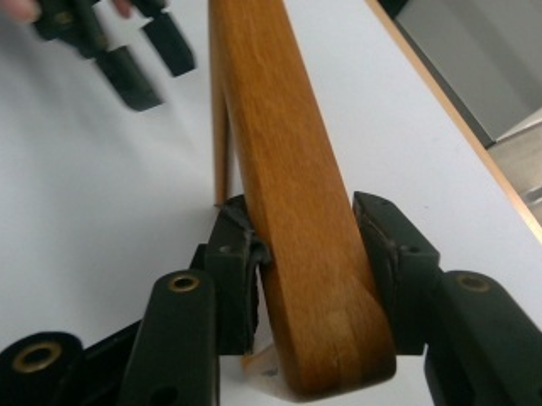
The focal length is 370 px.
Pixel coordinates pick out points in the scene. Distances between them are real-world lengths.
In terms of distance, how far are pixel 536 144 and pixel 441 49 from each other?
793 millimetres

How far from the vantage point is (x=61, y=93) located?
0.26m

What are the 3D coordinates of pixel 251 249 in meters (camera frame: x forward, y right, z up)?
(0.080, -0.004, -0.010)

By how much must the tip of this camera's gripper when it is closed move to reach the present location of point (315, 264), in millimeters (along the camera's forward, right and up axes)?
(-33, 0, -7)

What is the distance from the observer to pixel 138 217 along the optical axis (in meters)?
0.24

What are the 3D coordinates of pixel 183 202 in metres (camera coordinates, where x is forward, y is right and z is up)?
(0.258, -0.061, 0.001)

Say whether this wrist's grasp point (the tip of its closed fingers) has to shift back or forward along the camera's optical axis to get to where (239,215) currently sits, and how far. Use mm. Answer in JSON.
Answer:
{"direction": "back", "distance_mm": 20}

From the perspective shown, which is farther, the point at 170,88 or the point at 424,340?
the point at 170,88

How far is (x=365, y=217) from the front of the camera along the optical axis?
9.2cm

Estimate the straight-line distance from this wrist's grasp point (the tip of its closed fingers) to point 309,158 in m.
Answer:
0.03

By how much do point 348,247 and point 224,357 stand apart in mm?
168

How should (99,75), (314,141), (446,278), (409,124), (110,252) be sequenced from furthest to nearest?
1. (409,124)
2. (99,75)
3. (110,252)
4. (314,141)
5. (446,278)

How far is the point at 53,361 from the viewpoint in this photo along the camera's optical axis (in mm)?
56

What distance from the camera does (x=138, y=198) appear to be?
0.805ft

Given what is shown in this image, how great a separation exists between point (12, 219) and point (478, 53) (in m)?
1.81

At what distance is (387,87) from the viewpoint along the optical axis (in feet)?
1.37

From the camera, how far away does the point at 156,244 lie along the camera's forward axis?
0.778 feet

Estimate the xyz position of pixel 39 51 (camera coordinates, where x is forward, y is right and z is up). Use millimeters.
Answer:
(265, -167, 109)

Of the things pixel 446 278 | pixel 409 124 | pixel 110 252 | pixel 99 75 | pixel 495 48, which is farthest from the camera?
pixel 495 48

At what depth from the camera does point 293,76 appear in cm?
10.0

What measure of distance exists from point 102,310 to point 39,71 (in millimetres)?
175

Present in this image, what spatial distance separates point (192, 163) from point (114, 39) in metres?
0.13

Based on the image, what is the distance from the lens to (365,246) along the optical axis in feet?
0.29

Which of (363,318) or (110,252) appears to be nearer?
(363,318)

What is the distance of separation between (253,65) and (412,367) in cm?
25.2

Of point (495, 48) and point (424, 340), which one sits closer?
point (424, 340)

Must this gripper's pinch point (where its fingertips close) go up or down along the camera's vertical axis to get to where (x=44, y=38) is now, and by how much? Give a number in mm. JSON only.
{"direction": "up", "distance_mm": 92}
